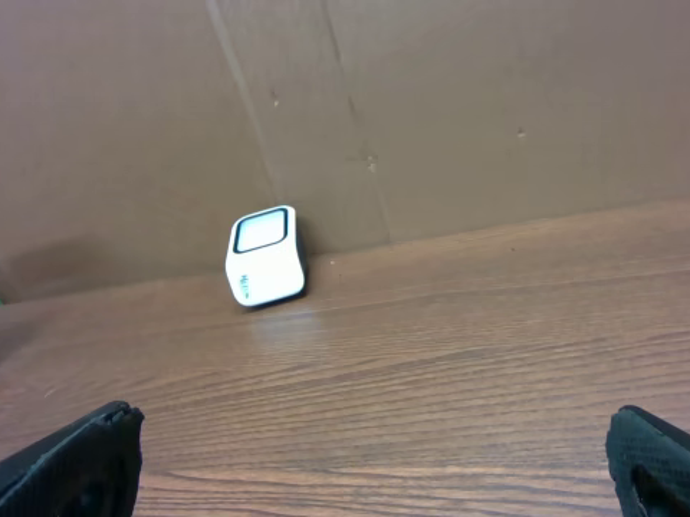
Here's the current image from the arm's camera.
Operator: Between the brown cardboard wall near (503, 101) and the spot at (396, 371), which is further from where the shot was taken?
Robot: the brown cardboard wall near (503, 101)
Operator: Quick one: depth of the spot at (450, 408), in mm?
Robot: 342 mm
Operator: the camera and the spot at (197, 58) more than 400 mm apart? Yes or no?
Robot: yes
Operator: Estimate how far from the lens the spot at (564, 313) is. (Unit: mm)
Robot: 398 mm
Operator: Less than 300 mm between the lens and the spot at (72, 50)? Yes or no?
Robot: no
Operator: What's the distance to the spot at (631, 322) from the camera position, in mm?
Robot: 362 mm
